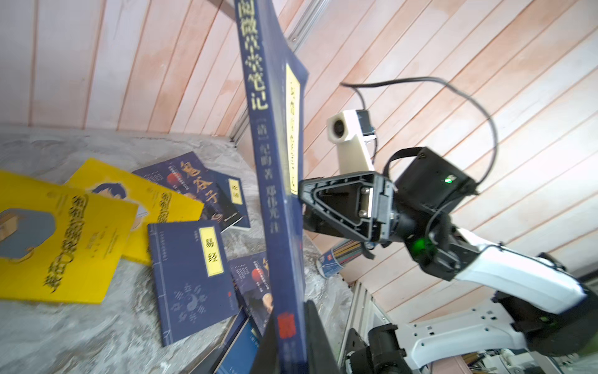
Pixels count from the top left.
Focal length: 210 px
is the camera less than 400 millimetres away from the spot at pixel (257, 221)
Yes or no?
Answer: No.
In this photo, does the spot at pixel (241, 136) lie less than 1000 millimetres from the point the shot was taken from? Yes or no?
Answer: Yes.
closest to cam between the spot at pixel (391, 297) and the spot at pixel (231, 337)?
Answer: The spot at pixel (231, 337) sits closer.
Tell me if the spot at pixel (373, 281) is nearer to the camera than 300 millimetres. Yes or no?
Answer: No.
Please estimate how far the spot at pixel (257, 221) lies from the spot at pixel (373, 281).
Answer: Looks like 467 millimetres.
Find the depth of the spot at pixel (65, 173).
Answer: I'd say 362 millimetres.
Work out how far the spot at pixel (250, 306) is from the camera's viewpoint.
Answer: It's 401 millimetres away.
